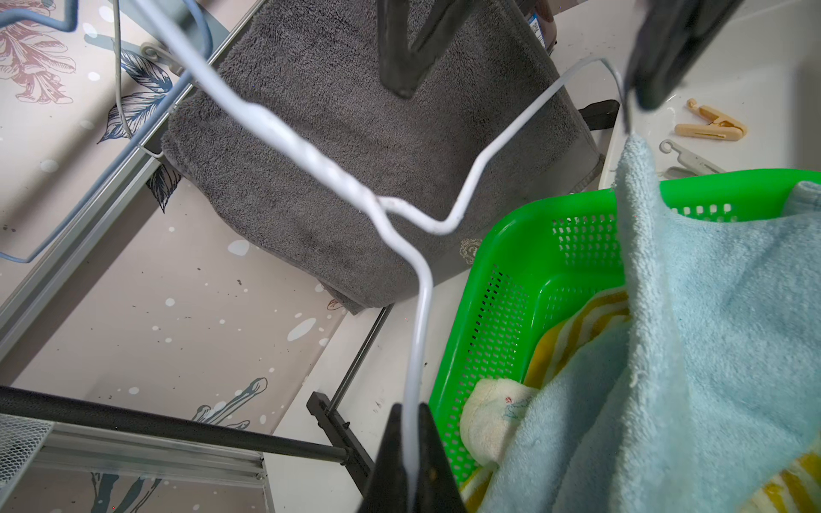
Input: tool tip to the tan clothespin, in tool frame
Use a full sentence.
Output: The gripper-frame move from the fingertips to the tan clothespin is 33.7 cm to the right, 5.8 cm up and 26.2 cm forward.
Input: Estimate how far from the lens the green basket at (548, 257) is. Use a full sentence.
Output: The distance between the lens and the green basket is 33.7 cm.
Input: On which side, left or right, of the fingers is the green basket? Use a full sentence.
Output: The lateral correction needed for the green basket is to the right.
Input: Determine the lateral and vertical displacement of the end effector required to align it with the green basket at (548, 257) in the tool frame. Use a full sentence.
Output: The sideways and vertical offset from the gripper's axis to the green basket at (548, 257) is 16.4 cm to the right and 7.0 cm down.
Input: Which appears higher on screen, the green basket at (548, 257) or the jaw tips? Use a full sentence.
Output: The green basket at (548, 257) is higher in the camera image.
